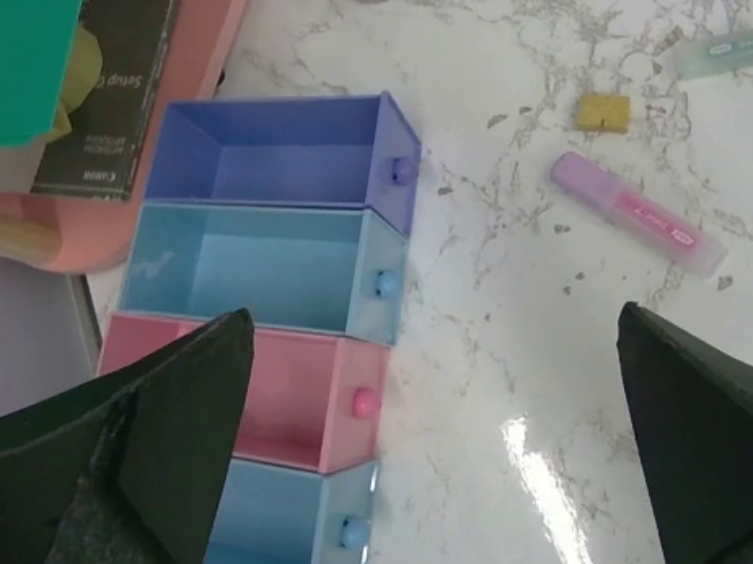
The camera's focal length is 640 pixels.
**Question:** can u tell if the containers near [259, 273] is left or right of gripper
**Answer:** left

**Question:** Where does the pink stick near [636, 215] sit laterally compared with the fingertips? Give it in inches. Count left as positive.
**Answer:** -4.9

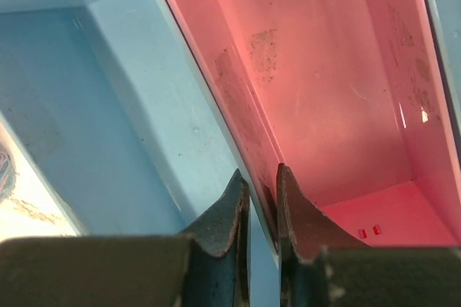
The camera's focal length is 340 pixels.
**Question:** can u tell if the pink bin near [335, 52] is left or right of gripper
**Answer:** right

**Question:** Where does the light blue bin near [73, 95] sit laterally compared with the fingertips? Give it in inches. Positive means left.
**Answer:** 3.4

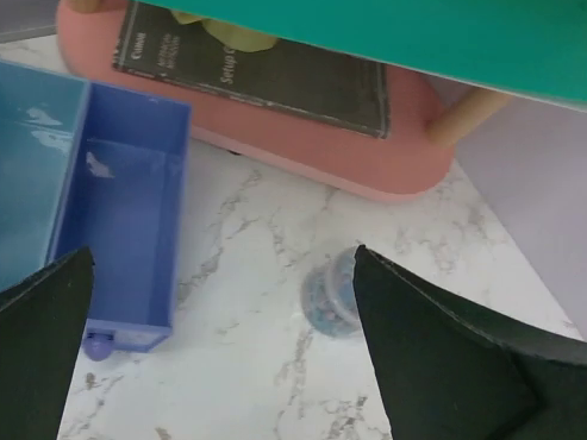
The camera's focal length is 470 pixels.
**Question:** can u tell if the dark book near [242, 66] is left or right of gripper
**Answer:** right

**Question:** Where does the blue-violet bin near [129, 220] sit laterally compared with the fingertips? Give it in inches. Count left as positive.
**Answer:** 2.9

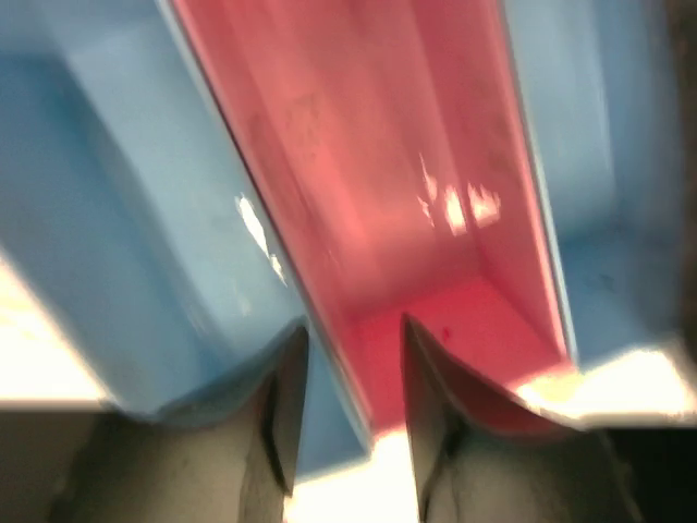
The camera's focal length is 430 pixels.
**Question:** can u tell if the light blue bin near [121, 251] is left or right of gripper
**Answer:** left

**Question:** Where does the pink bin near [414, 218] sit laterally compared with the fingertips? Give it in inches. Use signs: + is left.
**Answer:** -1.1

